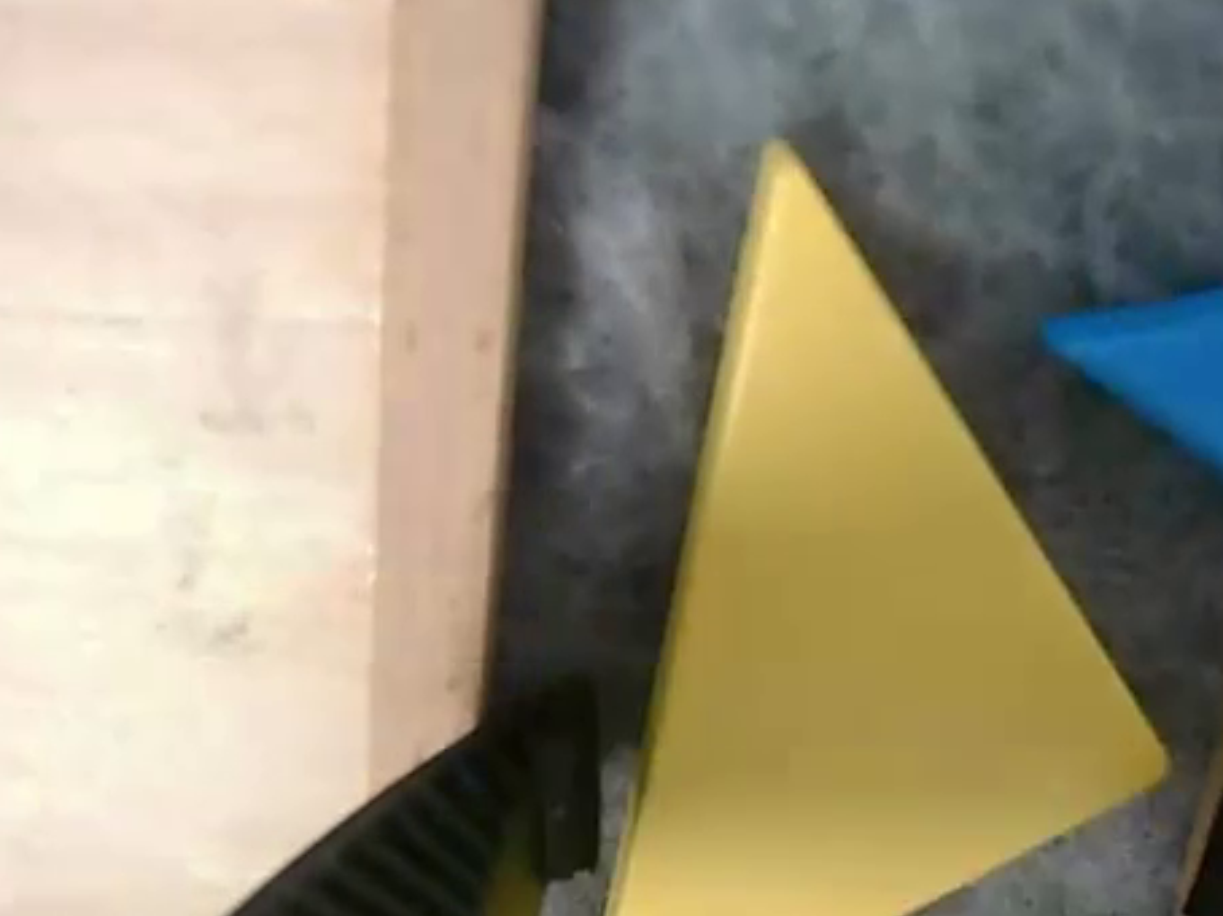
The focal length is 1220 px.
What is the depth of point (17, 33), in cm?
9.6
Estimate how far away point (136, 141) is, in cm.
9.9
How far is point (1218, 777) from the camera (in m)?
0.119
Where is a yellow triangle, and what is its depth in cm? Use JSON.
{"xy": [890, 701], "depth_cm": 11.0}
